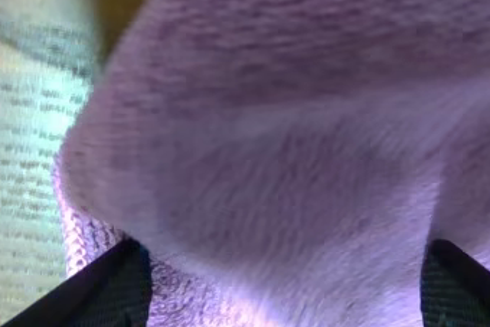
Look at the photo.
Move the jaws to point at the cloth at (420, 65): how far each way, in centimeters? Number only. Count right and up as positive.
(+2.4, +4.2)

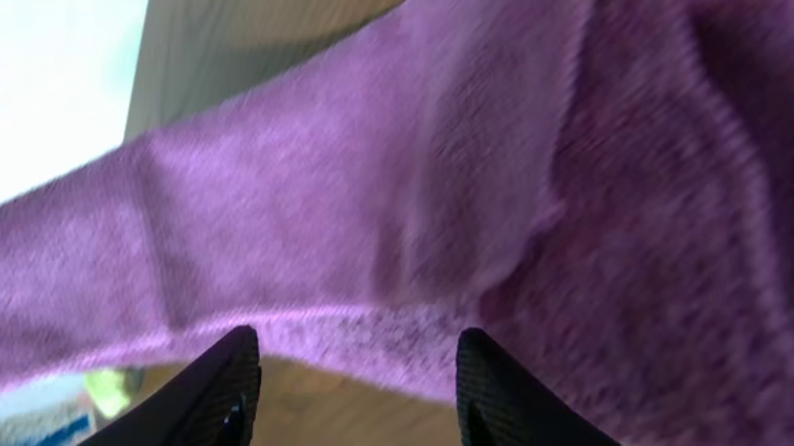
Move the jaws to point at the cloth at (509, 173): how far each way, in centimeters? Number only. Use signs: + is right and up.
(+3.9, +3.1)

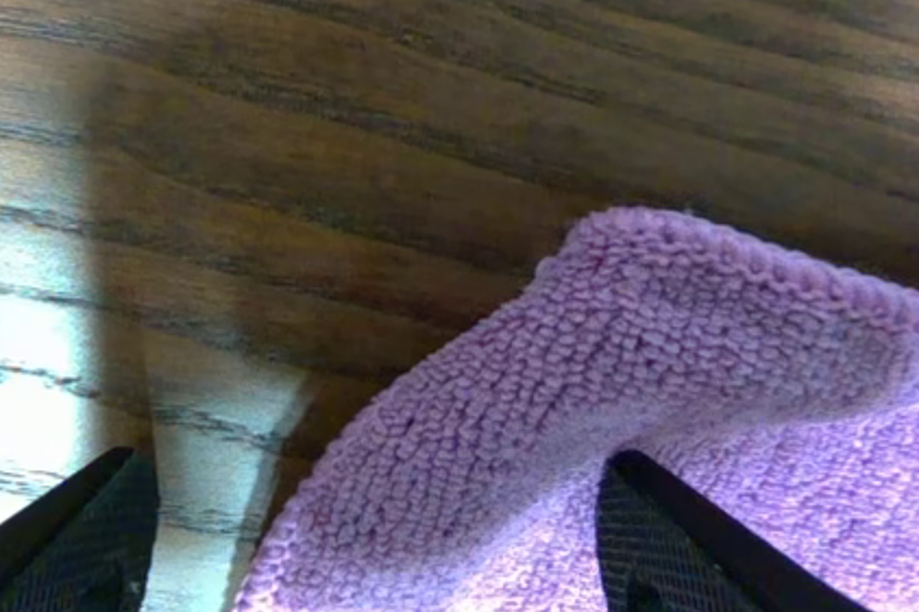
Move the jaws to point at the cloth at (839, 397): how far each way, in centimeters? Number only. Use signs: + is right and up.
(+6.4, +1.1)

